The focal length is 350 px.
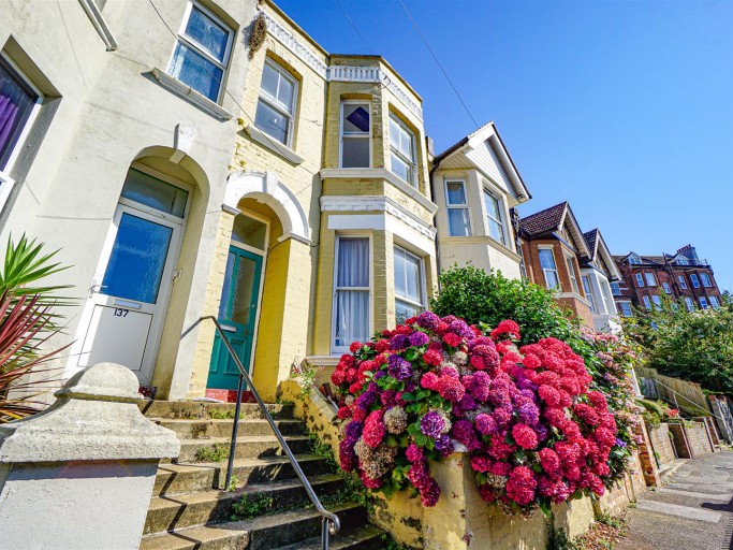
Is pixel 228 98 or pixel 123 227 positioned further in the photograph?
pixel 228 98

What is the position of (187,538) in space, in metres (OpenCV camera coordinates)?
(-1.33, 1.95, 2.58)

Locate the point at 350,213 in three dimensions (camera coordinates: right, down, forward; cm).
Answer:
(-34, -131, 734)

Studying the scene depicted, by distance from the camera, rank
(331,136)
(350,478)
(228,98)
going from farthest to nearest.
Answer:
(331,136) → (228,98) → (350,478)

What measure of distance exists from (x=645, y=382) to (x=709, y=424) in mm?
2868

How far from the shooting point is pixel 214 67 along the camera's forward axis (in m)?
6.35

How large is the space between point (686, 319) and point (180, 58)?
29464 mm

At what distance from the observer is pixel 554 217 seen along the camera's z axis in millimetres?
17168

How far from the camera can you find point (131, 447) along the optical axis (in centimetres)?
171

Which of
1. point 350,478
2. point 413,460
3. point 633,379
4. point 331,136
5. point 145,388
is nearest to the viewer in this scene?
point 413,460

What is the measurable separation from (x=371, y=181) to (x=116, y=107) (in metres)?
4.65

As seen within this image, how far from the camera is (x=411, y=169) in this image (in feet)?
31.1

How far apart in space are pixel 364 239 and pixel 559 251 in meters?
12.4

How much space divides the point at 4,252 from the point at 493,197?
12066 mm

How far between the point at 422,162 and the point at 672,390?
1800 centimetres

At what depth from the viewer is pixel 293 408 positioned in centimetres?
512

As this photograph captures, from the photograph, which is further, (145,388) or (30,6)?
(145,388)

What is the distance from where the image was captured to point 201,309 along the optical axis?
5.01 metres

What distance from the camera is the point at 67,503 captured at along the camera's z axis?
61.0 inches

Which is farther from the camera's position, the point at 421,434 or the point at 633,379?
the point at 633,379

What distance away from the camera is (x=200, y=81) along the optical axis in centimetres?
608

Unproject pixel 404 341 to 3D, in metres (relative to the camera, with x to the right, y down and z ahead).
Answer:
(0.41, 0.72, 3.80)

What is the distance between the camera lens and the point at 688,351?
787 inches
